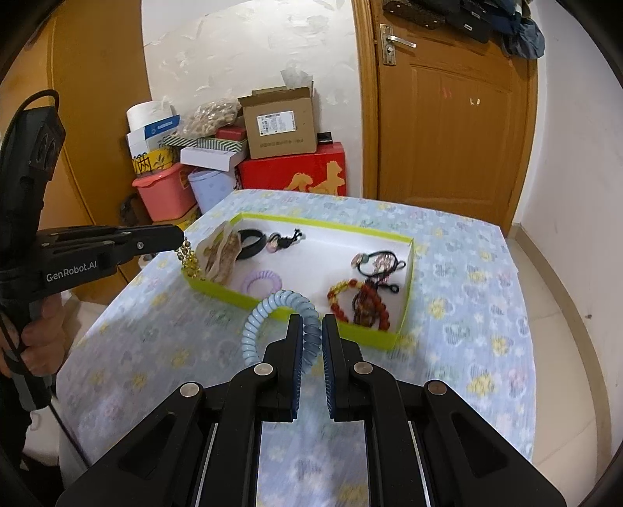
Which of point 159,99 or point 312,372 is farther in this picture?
point 159,99

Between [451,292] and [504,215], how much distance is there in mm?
1210

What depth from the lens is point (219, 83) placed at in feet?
2.455

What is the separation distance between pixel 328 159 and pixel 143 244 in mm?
784

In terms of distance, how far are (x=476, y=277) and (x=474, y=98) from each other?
932 millimetres

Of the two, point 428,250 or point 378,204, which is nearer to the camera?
point 428,250

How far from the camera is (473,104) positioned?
2.200 feet

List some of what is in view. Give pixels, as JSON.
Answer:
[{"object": "light-blue coil hair tie", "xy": [273, 302]}, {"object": "gold bead chain", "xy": [190, 261]}]

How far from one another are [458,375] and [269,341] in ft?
0.647

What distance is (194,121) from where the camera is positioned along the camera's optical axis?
0.652 meters

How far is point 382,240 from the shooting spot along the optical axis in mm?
313

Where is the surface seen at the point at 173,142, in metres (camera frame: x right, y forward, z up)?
(-0.514, 0.707, 0.448)

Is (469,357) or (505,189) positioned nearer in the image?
(469,357)

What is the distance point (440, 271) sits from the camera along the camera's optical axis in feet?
0.943

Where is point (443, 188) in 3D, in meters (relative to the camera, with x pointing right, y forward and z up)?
(0.623, 0.962, 0.344)

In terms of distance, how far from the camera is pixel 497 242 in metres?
0.316

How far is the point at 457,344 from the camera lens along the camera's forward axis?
20.6 centimetres

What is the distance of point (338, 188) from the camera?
890 mm
